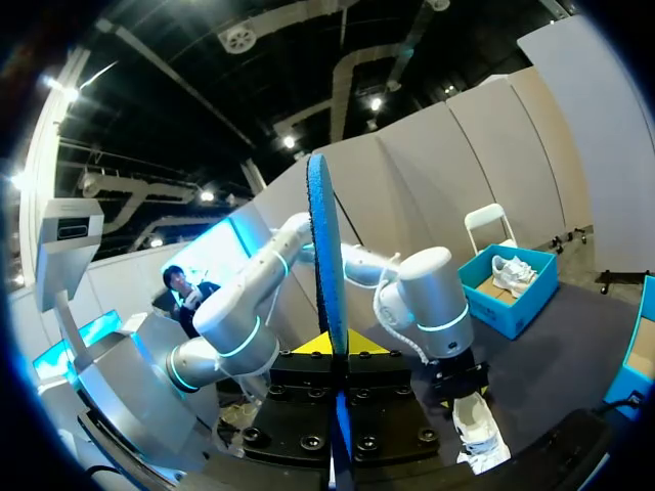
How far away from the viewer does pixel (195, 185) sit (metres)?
4.21 meters
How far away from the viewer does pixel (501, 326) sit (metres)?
0.52 meters
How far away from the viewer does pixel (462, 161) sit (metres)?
1.72 meters
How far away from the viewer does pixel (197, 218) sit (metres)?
4.49 meters
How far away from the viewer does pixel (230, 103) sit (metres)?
2.99 meters
